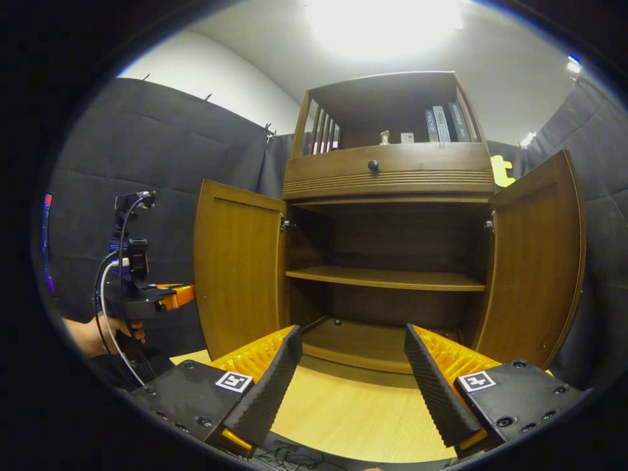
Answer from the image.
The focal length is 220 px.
1. Can you tell how far the spot at pixel (314, 208) is from the camera?
655mm
2. Along the viewing direction, how far away is the spot at pixel (491, 292)?
311mm
3. What's the distance to the spot at pixel (477, 218) from the camera position?
467mm
4. Relative to the camera, is the spot at pixel (492, 206) farther off than the spot at pixel (347, 326)?
Nope
